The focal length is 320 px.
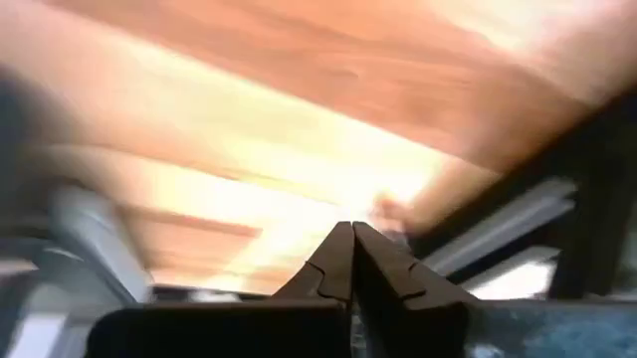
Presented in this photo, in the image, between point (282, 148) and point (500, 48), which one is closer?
point (500, 48)

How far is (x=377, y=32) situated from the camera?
9.7cm

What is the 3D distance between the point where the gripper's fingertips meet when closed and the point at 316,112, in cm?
4.7

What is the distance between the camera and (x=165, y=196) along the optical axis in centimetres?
15.1

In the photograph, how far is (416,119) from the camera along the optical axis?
12.4 cm

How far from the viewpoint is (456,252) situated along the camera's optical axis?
18.0cm

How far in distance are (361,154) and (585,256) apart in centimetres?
9.5

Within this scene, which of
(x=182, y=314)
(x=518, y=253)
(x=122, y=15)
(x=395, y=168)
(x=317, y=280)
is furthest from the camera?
(x=518, y=253)

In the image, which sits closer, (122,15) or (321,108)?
(122,15)

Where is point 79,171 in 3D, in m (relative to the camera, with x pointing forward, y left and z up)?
(0.134, 0.103, 0.004)

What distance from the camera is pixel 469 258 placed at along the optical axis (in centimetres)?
18.4

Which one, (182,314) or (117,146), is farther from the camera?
(117,146)

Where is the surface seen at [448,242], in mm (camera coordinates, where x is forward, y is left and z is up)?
(179, -68, -34)

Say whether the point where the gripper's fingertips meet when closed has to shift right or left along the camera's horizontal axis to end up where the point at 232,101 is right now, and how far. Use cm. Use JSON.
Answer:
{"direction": "left", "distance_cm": 4.3}

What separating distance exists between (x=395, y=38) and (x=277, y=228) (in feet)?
0.379

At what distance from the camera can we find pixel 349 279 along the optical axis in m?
0.066

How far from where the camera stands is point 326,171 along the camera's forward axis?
0.144 meters

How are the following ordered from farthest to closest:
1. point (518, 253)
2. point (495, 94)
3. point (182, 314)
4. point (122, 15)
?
point (518, 253), point (495, 94), point (122, 15), point (182, 314)

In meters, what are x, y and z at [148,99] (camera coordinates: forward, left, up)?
(0.111, 0.061, 0.028)

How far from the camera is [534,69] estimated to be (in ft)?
0.360

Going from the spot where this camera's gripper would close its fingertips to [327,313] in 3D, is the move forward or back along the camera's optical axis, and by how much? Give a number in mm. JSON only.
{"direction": "back", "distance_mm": 75}

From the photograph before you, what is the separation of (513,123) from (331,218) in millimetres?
94

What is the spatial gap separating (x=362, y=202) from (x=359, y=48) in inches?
3.24

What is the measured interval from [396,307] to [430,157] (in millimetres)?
92

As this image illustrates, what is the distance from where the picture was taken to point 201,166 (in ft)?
0.450

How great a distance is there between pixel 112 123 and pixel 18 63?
0.096ft

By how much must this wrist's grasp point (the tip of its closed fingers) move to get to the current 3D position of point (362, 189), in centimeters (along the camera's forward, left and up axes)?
(4.6, -0.7, 1.4)
